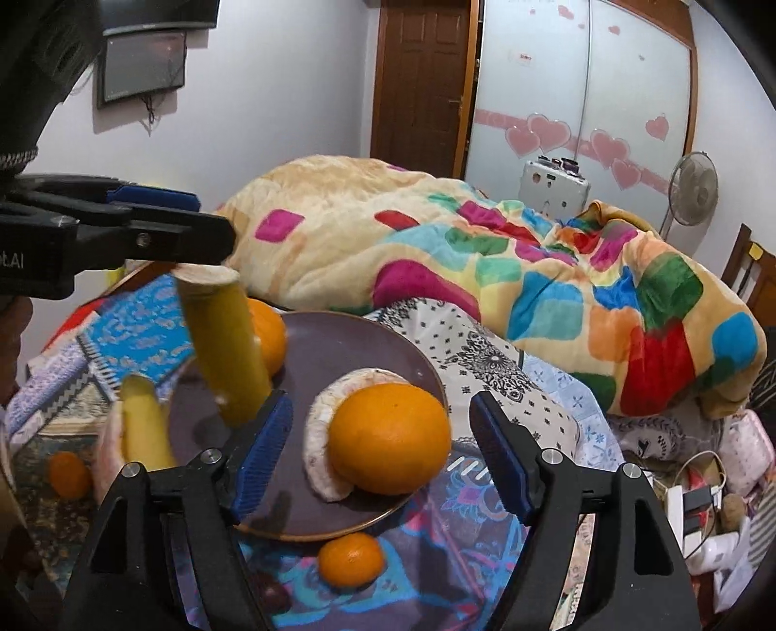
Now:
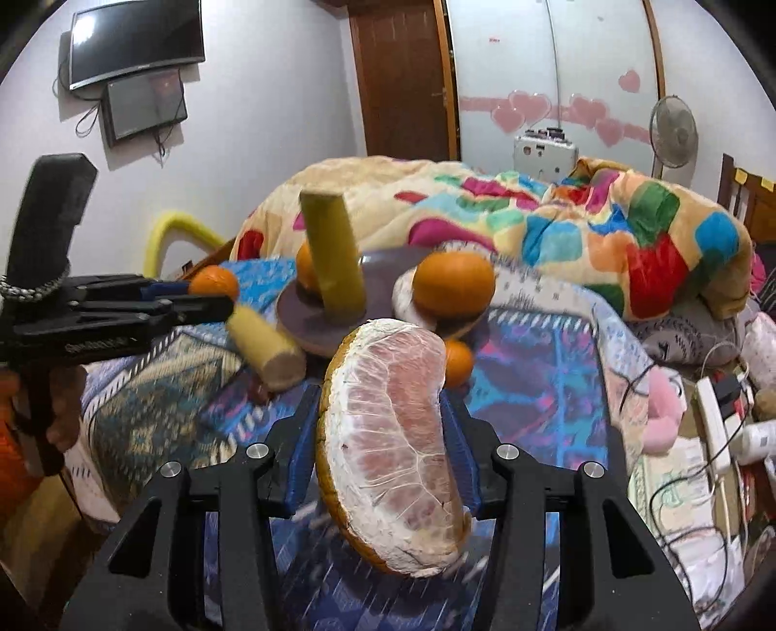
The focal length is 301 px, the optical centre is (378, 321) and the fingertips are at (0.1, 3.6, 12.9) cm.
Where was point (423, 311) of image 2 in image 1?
[334, 473]
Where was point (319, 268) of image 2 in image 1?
[208, 375]
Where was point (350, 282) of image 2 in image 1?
[249, 399]
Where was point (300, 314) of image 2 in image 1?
[195, 416]
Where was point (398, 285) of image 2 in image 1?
[315, 410]
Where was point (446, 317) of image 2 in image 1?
[366, 492]
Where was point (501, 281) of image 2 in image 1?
[469, 394]
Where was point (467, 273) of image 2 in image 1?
[404, 448]
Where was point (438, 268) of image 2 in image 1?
[363, 434]
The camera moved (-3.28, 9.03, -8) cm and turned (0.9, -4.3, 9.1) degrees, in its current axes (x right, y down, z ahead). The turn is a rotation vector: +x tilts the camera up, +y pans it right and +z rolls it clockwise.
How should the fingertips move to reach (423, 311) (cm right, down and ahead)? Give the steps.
Same point in image 1: (334, 473)
Lens distortion: large, but it has little effect on this depth
With the camera's turn undone = (334, 473) rotated by (-0.9, 4.3, -9.1) degrees = (381, 481)
Disparity in y = 481 − 311 = 170 px
Pixels from centre = 481 − 321 = 160 px
Depth = (focal length × move down − pixels from centre × move ahead) ÷ disparity = (301 × 9.03 − 160 × (-8)) ÷ 170 = (2718.03 − (-1280)) ÷ 170 = 3998.03 ÷ 170 = 23.5 cm
Right of the camera = (x − centre x) × depth ÷ focal length = (423 − 378) × 23.5 ÷ 301 = 3.5 cm
Down from the camera = (y − centre y) × depth ÷ focal length = (311 − 321) × 23.5 ÷ 301 = -0.8 cm
Offset = (right, down, depth) − fingertips = (3.5, -0.8, 23.5) − (0.1, 3.6, 12.9) = (3.4, -4.4, 10.6) cm
Between the fingers? no
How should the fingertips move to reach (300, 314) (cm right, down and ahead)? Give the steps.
Same point in image 1: (195, 416)
Lens distortion: too large to triangulate
Estimated depth ≈ 26.7 cm
Right of the camera ≈ -7.1 cm
Down from the camera ≈ -0.7 cm
Offset = (right, down, depth) − fingertips = (-7.1, -0.7, 26.7) − (0.1, 3.6, 12.9) = (-7.2, -4.3, 13.8) cm
Between the fingers? no
